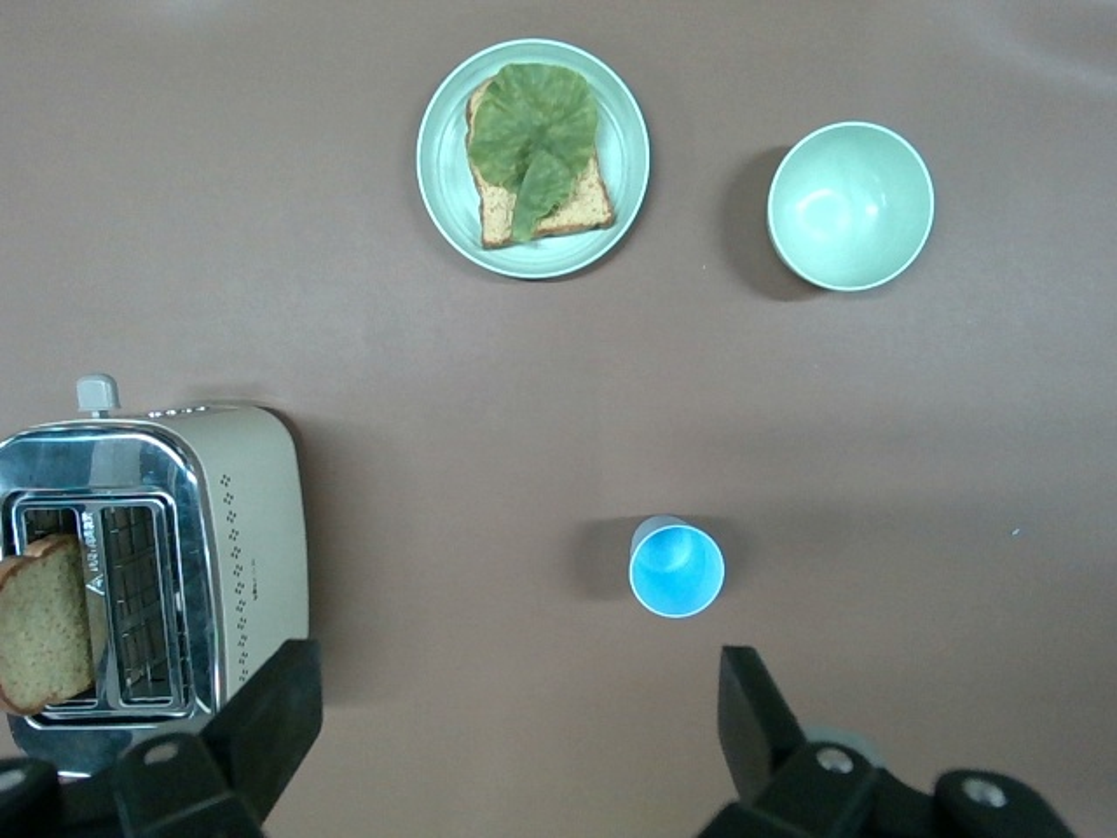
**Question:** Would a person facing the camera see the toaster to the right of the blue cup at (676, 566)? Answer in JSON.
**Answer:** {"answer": "yes"}

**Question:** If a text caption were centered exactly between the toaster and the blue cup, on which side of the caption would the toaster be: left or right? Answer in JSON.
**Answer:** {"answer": "left"}

